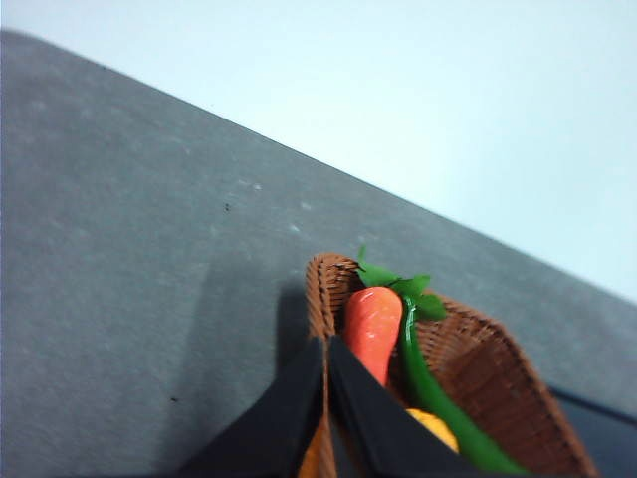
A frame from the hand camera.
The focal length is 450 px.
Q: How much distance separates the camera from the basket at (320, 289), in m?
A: The depth is 0.302 m.
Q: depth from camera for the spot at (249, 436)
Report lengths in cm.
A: It's 7.7 cm away.
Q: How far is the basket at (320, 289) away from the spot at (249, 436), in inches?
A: Roughly 8.9 in.
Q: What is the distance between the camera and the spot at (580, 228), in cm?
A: 88.2 cm, roughly.
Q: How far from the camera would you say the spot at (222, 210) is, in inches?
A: 18.3 in from the camera.
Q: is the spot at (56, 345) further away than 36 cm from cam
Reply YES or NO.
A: NO
